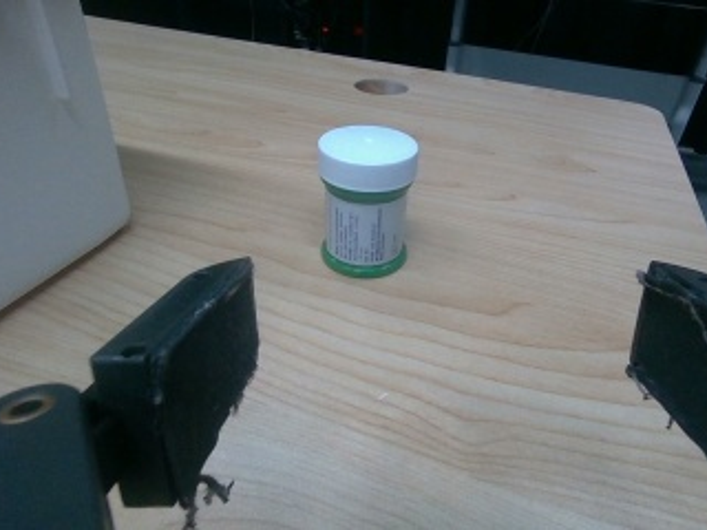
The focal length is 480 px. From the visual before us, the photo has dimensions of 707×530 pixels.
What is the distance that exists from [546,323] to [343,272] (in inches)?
3.49

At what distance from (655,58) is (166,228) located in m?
1.234

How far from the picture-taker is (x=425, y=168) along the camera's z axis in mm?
305

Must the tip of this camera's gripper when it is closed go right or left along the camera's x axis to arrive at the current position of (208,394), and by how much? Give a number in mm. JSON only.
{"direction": "left", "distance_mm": 41}

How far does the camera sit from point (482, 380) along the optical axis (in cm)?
16.7

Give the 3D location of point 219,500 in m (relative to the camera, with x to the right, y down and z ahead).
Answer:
(-0.036, 0.064, 0.133)

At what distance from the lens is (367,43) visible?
1.282 m

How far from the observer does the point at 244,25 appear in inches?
50.54

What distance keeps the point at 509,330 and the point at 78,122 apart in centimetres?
19.2

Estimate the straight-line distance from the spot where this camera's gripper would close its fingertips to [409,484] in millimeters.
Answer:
62

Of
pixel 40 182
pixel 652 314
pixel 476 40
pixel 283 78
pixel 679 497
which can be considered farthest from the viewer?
pixel 476 40

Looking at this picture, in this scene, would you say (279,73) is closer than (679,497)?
No

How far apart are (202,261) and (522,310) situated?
0.141 m

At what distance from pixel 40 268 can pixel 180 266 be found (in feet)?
0.167

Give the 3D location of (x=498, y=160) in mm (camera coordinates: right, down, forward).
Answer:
(100, -72, 323)

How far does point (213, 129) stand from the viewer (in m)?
0.346

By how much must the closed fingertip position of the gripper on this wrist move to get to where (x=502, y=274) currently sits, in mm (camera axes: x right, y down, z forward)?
(50, -2, 105)

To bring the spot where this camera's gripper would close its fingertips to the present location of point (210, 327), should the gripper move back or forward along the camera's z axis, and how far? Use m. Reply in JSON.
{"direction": "back", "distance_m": 0.035}

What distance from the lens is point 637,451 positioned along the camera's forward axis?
0.144 metres

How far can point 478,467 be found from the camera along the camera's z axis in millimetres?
140

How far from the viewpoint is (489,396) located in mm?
161

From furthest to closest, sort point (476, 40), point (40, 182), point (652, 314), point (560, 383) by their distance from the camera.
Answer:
1. point (476, 40)
2. point (40, 182)
3. point (560, 383)
4. point (652, 314)

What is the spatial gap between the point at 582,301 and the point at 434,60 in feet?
3.969

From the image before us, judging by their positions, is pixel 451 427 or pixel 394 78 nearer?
pixel 451 427

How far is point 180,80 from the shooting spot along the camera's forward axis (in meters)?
0.437

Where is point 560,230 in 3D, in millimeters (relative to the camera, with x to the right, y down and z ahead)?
(112, -18, 250)
